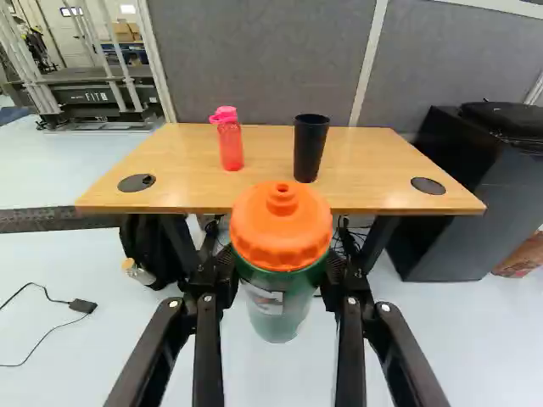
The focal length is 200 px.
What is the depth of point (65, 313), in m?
0.93
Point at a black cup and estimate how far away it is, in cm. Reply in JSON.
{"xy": [310, 126], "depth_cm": 47.4}
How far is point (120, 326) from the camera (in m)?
0.90
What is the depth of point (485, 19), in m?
0.72
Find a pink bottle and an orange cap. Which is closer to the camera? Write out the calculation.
Pink bottle: at (229, 129), depth: about 53.0 cm
Orange cap: at (282, 220), depth: about 12.0 cm
Comparison: 12.0 < 53.0
Answer: orange cap
